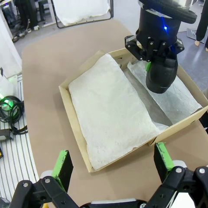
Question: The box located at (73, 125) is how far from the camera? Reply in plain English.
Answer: From the lens, the box located at (73, 125) is about 48.8 centimeters away.

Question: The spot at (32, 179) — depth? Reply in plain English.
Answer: Seen from the camera, the spot at (32, 179) lies at a depth of 55.4 centimeters.

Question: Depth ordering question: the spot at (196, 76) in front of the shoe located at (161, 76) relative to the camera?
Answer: No

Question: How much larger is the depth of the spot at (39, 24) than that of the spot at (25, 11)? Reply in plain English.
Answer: From the viewpoint, the spot at (39, 24) is farther than the spot at (25, 11) by approximately 44.8 centimeters.

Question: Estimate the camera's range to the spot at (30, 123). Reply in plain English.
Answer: Relative to the camera, the spot at (30, 123) sits at a depth of 54.2 centimeters.

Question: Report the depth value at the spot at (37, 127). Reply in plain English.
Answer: The spot at (37, 127) sits 53.4 centimeters from the camera.

